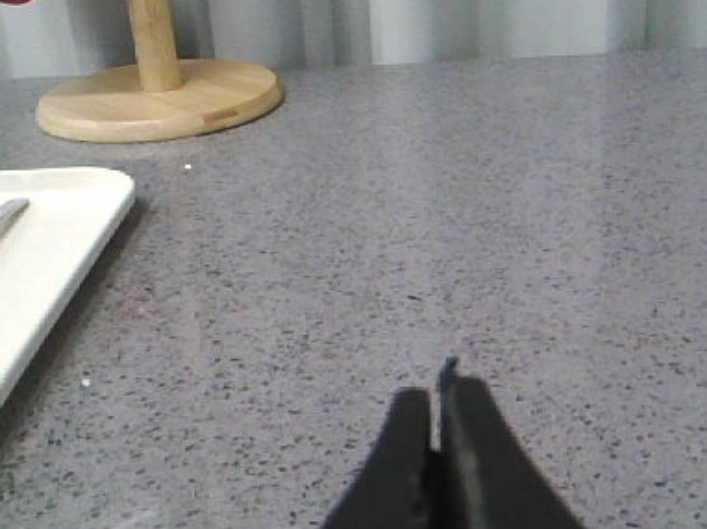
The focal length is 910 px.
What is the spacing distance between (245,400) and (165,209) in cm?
16.9

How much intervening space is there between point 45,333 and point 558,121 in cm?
31.4

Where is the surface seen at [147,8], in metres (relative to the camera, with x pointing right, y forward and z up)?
(-0.125, 0.557, 0.156)

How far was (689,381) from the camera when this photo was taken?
28.6 cm

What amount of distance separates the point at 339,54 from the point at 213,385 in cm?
41.0

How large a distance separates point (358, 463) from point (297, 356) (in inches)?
2.44

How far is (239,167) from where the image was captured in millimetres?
485

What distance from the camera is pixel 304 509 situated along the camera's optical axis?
9.89 inches

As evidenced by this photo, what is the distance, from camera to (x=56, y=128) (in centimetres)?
54.3

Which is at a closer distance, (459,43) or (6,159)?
(6,159)

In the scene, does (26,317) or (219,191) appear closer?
(26,317)

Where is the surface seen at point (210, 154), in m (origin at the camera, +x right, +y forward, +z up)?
(-0.078, 0.505, 0.061)

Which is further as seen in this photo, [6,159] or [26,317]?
[6,159]

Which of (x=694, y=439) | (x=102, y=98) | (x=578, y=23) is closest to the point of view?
(x=694, y=439)

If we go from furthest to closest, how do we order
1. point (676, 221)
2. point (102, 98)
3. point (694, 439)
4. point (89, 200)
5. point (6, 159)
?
point (102, 98) > point (6, 159) > point (89, 200) > point (676, 221) > point (694, 439)

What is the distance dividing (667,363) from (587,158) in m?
0.189

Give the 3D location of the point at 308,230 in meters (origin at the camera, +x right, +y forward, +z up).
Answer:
(-0.020, 0.408, 0.015)

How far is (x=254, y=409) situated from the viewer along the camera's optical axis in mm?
293

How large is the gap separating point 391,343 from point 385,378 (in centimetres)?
2.2

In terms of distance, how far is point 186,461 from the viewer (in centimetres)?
27.4

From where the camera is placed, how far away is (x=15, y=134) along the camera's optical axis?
557 mm

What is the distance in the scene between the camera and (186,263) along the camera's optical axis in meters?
0.389

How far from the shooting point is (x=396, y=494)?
8.7 centimetres
